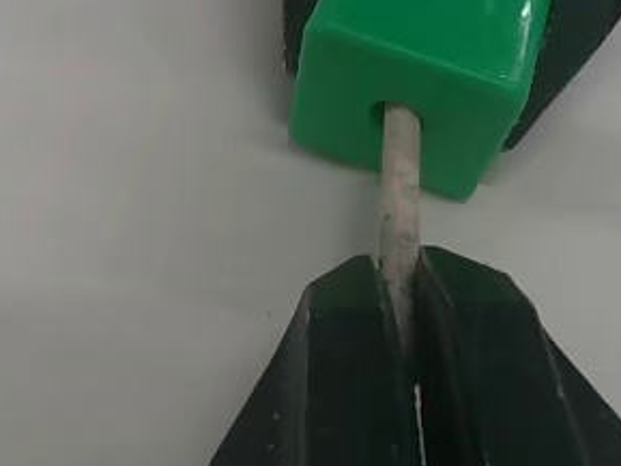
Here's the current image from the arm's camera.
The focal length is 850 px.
Is point (336,22) at less than 30cm from the camera? Write 1 for yes and 0 for no.
1
Is point (209,138) at less than 21cm from the camera? Write 1 for yes and 0 for no.
1
Is point (514,50) at less than 20cm from the camera? Write 1 for yes and 0 for no.
1
Is point (370,11) at less than 5.6cm from the camera? Write 1 for yes and 0 for no.
0
Is point (607,441) at less than 3cm from the camera? Write 1 for yes and 0 for no.
0
